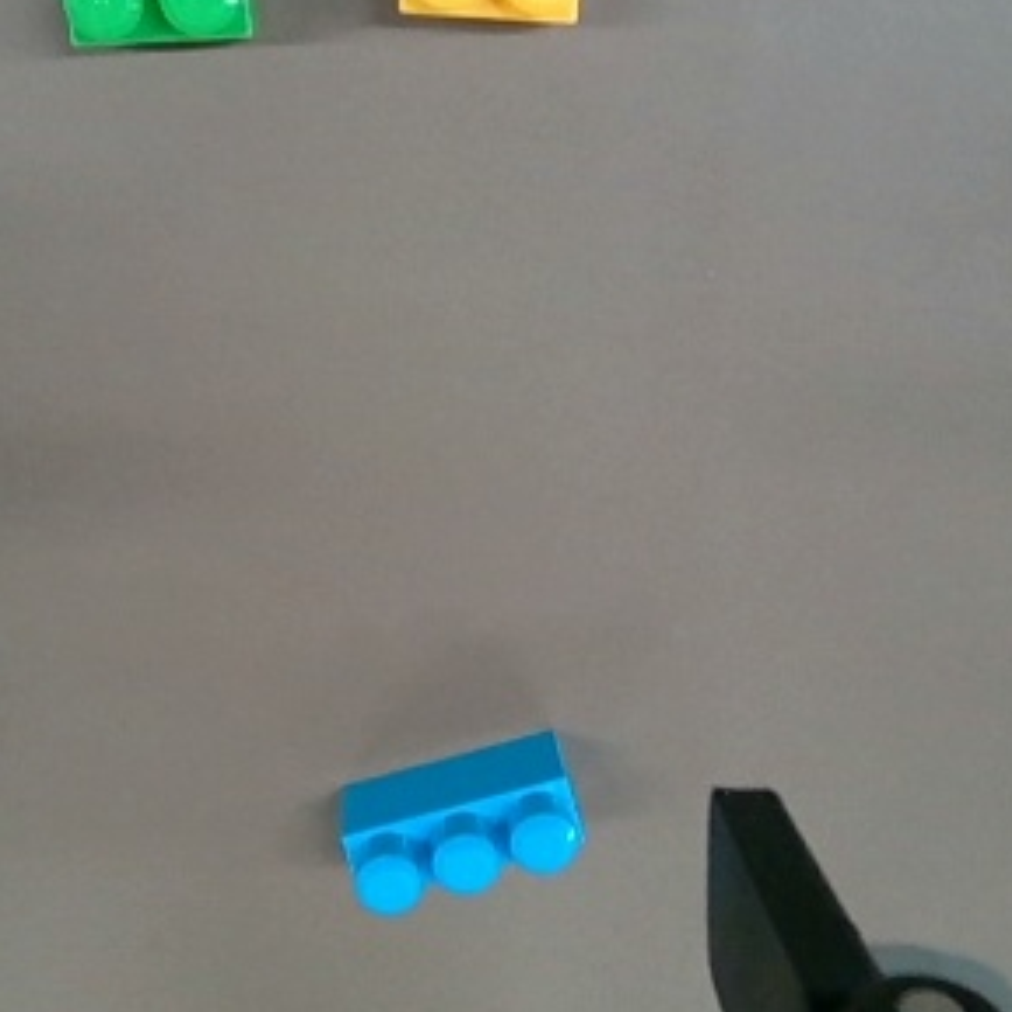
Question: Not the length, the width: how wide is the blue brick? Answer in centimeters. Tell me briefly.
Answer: Maybe 5.5 centimetres.

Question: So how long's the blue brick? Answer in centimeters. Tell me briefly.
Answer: Probably 9.6 centimetres.

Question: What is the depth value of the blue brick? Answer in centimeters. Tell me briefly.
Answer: The camera is 53.8 centimetres from the blue brick.

